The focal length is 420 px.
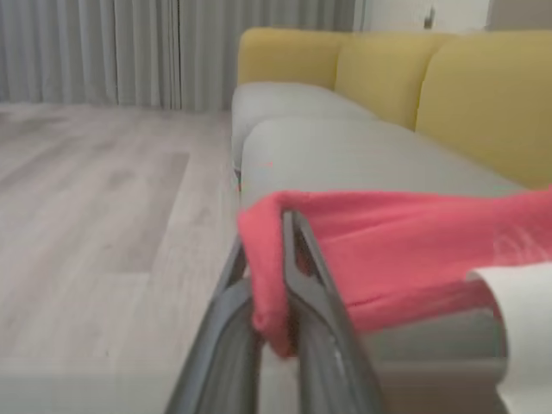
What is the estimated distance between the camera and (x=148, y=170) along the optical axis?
191.2 cm

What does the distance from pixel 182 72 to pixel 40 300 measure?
8.812ft

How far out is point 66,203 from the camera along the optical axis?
1.50 meters

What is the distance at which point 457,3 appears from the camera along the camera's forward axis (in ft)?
5.96

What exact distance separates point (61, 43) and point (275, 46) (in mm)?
1779

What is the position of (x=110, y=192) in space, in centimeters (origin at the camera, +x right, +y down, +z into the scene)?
(-63.6, -5.5, 162.0)

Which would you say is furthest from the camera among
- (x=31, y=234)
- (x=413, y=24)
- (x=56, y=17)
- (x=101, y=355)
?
(x=56, y=17)

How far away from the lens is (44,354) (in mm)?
826

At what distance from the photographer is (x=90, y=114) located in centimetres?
295.3

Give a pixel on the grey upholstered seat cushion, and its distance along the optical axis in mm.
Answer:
(341, 154), 944 mm

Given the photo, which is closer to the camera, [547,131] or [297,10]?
[547,131]

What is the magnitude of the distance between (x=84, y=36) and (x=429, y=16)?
98.55 inches

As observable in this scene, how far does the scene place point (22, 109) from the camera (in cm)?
300.6

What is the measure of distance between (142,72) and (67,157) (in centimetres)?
153.9

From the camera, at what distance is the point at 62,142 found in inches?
87.48

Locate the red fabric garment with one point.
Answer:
(540,232)

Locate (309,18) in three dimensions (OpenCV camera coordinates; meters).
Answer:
(0.264, -1.496, 3.286)

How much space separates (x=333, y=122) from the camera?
4.323 feet
